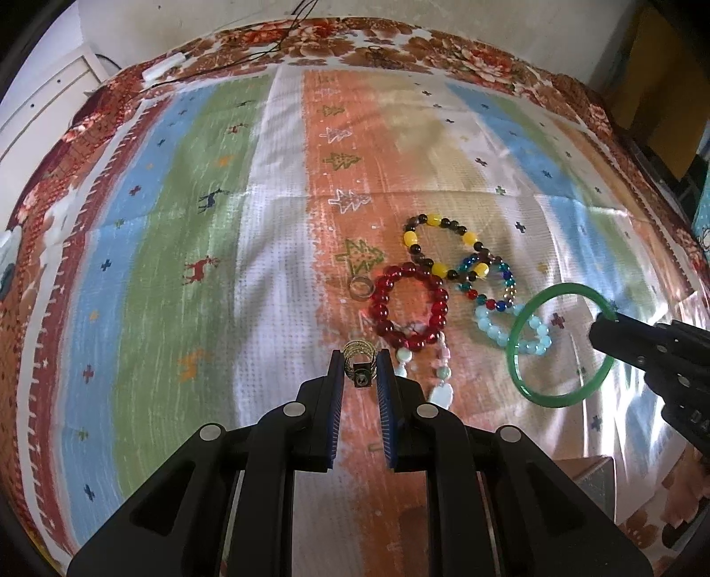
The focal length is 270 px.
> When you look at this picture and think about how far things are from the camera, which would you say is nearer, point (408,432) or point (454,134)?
point (408,432)
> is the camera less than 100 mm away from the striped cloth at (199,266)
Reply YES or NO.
NO
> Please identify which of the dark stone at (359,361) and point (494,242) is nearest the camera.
the dark stone at (359,361)
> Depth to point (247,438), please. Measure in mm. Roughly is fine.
68 mm
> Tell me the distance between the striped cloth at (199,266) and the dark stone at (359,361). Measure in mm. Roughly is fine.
169 mm
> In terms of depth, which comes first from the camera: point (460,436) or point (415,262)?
point (460,436)
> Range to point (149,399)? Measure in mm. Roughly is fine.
150 mm
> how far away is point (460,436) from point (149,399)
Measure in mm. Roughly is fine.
210 mm
